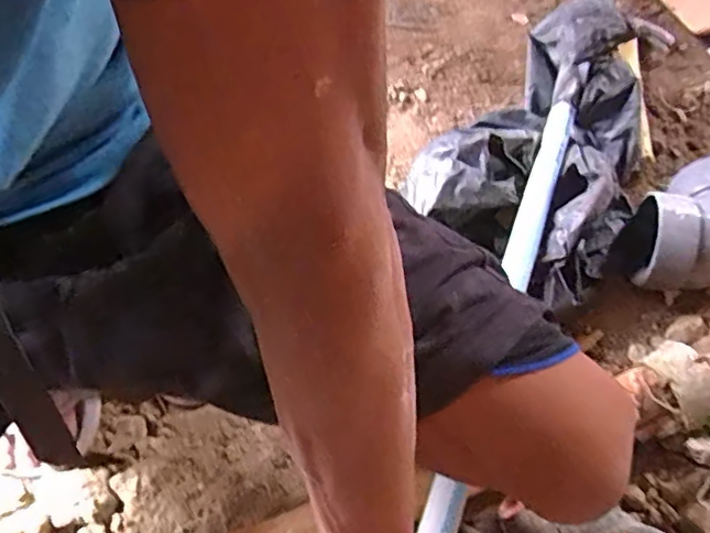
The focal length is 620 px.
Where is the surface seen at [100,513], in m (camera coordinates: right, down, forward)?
(-0.208, 0.203, 0.517)

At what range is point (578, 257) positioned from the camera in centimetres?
61.5

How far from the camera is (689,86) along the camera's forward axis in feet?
2.606

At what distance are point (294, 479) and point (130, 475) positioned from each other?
0.139 metres

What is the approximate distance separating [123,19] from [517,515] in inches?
17.65

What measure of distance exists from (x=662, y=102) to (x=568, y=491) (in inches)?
24.83

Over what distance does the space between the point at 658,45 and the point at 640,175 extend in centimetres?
24.9

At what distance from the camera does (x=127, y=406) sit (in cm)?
57.6

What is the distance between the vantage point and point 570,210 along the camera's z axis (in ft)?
1.918

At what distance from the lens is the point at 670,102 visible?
81.2cm

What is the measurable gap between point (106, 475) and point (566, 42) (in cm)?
63.6

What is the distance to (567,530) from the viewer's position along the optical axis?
46.5 centimetres

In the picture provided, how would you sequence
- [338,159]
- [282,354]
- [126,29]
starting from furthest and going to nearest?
[282,354] → [338,159] → [126,29]

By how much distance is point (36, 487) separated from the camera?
1.778ft

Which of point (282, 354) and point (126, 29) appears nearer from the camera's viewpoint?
point (126, 29)

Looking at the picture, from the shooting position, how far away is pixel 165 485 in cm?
52.8

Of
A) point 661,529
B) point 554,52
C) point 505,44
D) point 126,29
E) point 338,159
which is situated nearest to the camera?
point 126,29

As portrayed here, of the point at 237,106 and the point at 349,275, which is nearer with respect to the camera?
the point at 237,106

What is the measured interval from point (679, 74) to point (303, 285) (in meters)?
0.794

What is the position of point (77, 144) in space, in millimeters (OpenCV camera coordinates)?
(-150, -65, 355)

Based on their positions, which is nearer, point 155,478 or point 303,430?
point 303,430

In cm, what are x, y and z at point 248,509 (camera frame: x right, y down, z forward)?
(-8.6, 19.7, 50.3)

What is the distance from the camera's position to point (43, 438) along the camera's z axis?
360 millimetres
